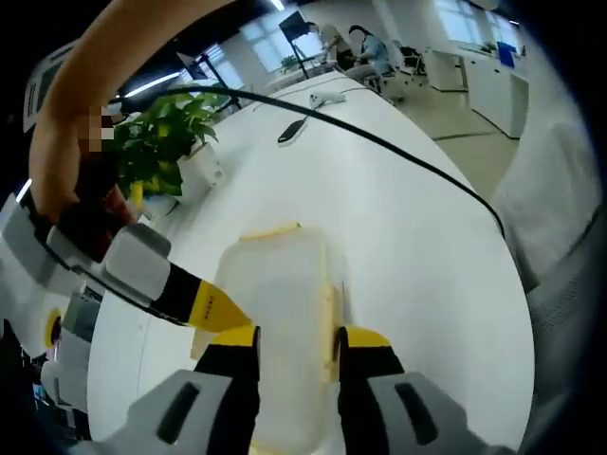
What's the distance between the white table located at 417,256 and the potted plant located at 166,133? 48.6 cm
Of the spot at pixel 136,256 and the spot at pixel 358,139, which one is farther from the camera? the spot at pixel 358,139
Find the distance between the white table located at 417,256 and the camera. 17.7 cm
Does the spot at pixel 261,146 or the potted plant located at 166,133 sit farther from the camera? the spot at pixel 261,146
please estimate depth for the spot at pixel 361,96 51.8 cm
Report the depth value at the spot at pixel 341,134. 38.7 cm
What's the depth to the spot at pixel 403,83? 233.7 cm
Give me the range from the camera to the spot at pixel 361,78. 148.0 cm
